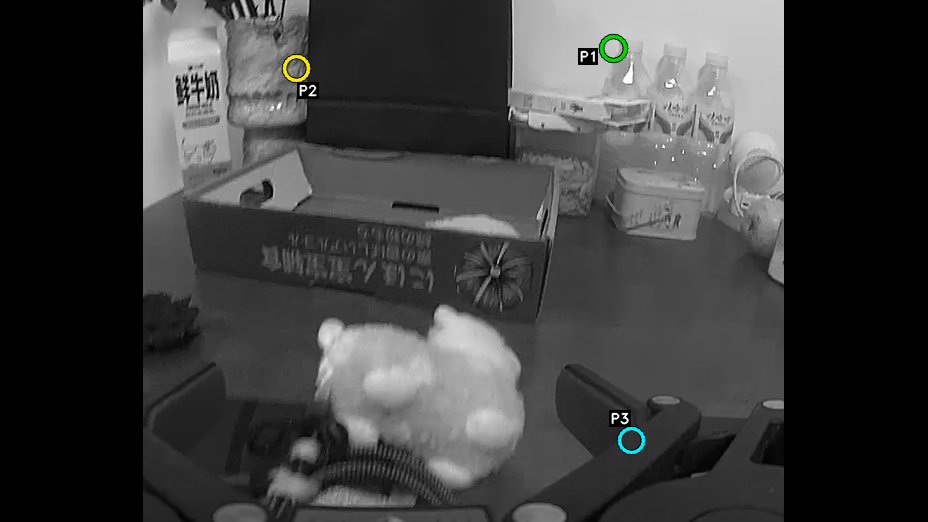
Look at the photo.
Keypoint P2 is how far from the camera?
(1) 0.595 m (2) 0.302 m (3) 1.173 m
1
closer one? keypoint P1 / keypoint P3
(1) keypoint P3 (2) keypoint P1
1
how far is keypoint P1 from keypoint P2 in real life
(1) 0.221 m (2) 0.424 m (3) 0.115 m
2
